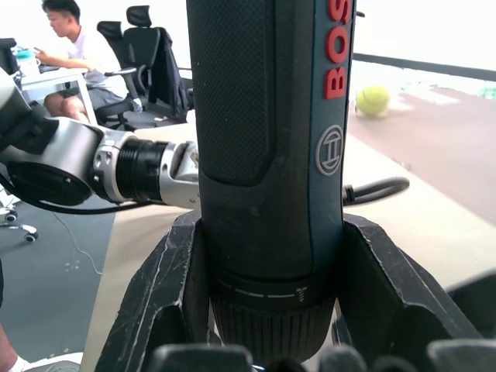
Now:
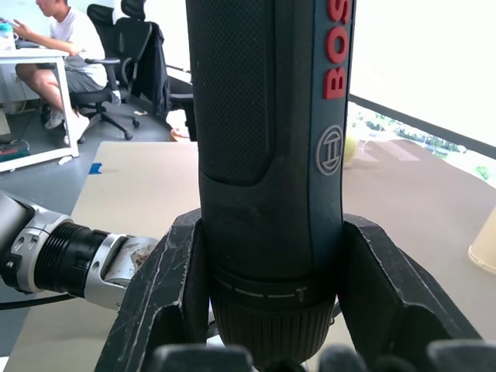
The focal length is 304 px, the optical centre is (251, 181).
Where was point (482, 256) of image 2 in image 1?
out of view
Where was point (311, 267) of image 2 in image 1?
on the gripper
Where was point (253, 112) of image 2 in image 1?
on the gripper
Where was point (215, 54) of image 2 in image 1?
on the gripper
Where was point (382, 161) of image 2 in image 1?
[418, 107]
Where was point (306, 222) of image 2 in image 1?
on the gripper
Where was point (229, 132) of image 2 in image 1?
on the gripper
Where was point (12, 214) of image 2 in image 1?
[78, 168]
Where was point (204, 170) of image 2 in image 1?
on the gripper
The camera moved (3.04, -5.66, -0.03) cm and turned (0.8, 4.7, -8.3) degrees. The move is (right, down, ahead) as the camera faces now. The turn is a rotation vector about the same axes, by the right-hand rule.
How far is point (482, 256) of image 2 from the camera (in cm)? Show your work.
In image 1: out of view, so can't triangulate
Depth by eye ≈ 40.2 cm
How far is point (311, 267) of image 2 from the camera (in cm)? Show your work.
In image 1: it moves with the camera, so can't triangulate
Depth by eye ≈ 7.3 cm
